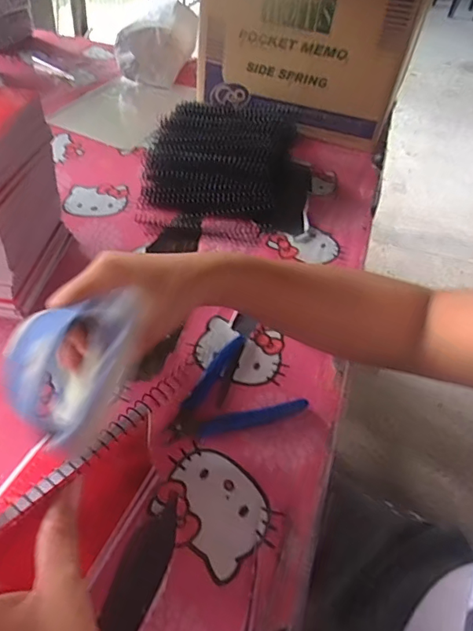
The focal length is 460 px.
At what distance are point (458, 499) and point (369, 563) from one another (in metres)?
1.008

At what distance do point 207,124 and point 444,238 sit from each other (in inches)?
66.73

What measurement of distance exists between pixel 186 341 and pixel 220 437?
0.101 m

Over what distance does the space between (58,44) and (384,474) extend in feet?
4.524

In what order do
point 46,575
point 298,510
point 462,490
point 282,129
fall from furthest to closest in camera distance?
point 462,490 → point 282,129 → point 298,510 → point 46,575

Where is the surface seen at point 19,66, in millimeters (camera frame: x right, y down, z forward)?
(-428, -493, 835)

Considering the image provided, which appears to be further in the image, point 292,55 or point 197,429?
point 292,55

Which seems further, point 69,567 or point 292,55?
point 292,55

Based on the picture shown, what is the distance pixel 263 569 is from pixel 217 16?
0.689 m

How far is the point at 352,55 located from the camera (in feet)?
2.032

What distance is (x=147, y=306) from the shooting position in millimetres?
300

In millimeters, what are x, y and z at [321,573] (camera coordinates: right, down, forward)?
(83, 257, 495)

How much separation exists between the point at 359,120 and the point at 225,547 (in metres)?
0.612

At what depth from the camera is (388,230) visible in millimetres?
2124

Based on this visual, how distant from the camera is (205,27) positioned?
653mm

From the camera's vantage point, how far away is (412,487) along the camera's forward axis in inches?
52.71

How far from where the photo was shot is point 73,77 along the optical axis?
0.811 m

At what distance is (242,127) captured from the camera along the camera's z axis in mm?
586

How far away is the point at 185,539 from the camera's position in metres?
0.325

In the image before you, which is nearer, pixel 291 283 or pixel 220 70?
pixel 291 283

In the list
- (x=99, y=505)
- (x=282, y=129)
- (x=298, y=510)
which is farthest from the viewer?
(x=282, y=129)

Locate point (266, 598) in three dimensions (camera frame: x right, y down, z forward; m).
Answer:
(0.017, 0.177, 0.307)

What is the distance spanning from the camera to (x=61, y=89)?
0.814 metres
